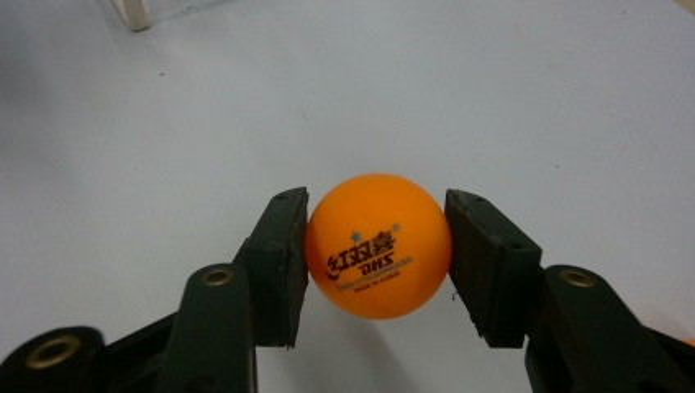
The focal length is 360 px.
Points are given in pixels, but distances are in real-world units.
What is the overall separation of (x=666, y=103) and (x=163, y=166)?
0.29 metres

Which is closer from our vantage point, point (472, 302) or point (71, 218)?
point (472, 302)

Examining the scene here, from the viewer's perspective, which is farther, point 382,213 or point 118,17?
point 118,17

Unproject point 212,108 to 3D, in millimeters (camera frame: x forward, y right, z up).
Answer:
(183, -69, 45)

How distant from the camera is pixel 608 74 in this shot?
0.23 meters

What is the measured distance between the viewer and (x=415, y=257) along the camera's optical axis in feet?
0.23

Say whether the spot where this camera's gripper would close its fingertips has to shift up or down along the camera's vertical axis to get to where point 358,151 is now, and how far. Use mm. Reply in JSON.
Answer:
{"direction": "up", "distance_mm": 29}

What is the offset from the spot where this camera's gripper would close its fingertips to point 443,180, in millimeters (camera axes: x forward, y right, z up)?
(66, 39, 14)

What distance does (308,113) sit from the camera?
7.38 inches

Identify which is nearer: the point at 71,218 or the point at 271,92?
the point at 71,218

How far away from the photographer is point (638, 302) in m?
0.16

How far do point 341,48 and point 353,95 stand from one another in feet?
0.12

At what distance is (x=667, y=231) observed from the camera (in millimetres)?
179

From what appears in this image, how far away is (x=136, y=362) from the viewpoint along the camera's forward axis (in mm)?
62

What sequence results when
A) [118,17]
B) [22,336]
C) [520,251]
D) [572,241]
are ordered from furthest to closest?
1. [118,17]
2. [572,241]
3. [22,336]
4. [520,251]

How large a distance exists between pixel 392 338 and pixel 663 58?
0.868 feet

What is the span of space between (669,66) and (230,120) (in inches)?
11.17

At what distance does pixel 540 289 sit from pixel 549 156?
15.0cm

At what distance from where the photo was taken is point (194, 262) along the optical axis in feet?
0.48

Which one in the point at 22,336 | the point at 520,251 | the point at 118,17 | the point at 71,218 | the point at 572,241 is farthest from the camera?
the point at 118,17

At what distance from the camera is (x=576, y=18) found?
0.25 m

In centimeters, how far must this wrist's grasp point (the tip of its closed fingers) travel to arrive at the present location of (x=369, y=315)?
4.1

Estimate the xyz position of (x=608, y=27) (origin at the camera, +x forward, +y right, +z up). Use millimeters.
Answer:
(248, 184, 119)

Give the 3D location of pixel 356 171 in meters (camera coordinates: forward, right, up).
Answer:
(0.175, 0.005, 0.012)

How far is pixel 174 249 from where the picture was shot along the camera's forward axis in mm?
149

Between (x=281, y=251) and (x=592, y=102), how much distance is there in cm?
22.8

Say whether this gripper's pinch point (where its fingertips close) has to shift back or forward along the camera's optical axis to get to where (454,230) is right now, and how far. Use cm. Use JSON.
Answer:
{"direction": "back", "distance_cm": 2.6}
